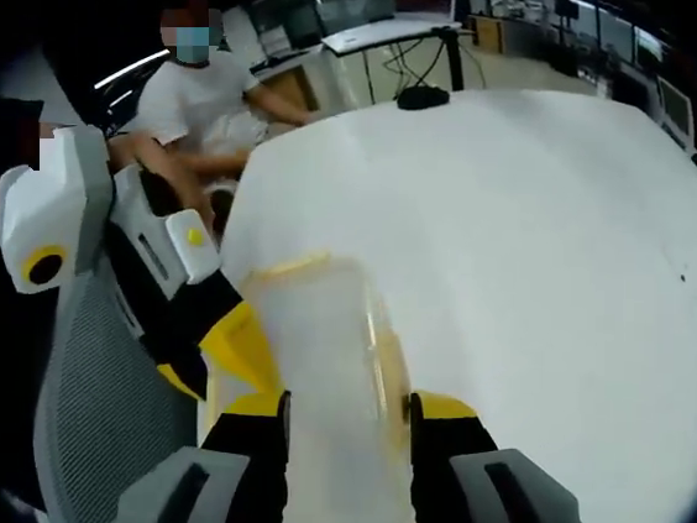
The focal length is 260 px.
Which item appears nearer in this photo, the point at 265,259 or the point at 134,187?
the point at 134,187

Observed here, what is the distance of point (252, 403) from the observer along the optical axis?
8.6 cm

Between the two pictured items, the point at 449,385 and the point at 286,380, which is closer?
the point at 449,385

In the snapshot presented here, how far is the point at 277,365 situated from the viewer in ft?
0.68

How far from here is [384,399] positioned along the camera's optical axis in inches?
6.66

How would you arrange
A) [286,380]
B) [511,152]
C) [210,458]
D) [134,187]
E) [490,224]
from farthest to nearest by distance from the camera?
[511,152] → [490,224] → [286,380] → [134,187] → [210,458]

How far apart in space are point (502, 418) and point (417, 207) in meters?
0.21

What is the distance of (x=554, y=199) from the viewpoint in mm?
220

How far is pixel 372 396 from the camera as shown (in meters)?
0.17

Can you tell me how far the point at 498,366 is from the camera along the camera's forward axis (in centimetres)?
15.7

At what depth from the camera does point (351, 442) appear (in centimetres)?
15.6

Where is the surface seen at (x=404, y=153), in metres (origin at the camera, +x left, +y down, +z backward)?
(-0.075, -0.146, -0.327)

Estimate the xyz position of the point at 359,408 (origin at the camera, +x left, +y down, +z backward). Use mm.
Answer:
(-8, 108, -170)

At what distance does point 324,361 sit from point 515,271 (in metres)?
0.18

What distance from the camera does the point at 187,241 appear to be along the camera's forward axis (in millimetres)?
93

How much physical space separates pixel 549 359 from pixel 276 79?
210.0 cm

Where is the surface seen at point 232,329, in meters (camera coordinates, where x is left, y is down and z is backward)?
(0.050, 0.029, -0.103)

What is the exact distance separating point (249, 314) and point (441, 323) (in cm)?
14.3

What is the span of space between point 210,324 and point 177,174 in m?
0.09

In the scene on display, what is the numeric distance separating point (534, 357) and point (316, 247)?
0.745 ft

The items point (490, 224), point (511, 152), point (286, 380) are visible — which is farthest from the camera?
point (511, 152)

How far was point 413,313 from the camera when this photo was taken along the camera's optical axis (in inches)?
7.94

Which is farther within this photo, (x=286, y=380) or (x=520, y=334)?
(x=286, y=380)
